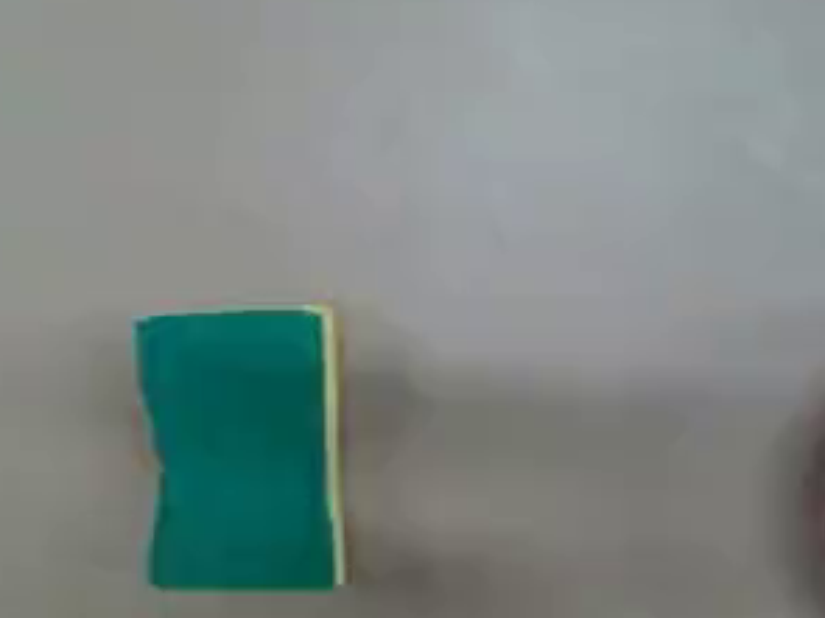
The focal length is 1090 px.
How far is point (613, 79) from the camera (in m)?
0.379
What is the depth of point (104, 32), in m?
0.394
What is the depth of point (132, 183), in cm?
40.0
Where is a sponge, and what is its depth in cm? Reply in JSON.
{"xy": [239, 448], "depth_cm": 38.9}
